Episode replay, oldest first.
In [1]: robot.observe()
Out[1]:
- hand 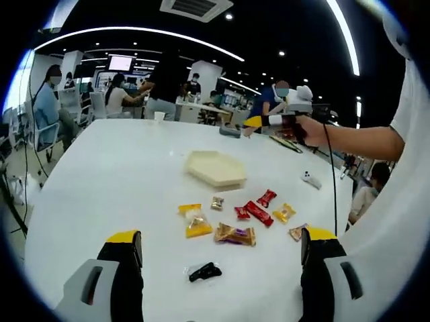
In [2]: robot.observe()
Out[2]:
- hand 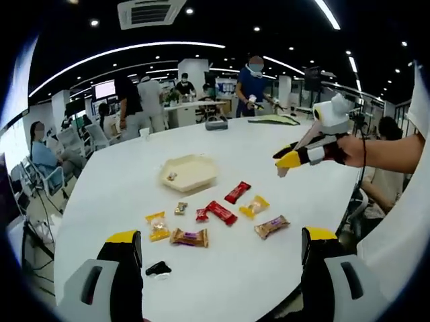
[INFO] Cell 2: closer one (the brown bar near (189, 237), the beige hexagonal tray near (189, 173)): the brown bar
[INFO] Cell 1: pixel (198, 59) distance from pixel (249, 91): 9 ft
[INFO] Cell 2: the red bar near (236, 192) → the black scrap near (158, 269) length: 1 ft
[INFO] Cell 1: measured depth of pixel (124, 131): 2 ft
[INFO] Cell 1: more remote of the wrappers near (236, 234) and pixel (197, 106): pixel (197, 106)
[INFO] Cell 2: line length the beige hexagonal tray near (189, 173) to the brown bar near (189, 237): 1 ft
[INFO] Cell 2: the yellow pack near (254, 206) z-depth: 1 ft
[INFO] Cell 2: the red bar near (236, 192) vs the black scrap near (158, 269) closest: the black scrap
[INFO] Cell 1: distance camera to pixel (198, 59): 15 ft
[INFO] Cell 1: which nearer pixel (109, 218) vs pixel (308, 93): pixel (109, 218)
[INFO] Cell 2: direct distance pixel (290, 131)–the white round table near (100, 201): 4 ft
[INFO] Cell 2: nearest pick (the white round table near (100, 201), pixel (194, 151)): the white round table near (100, 201)
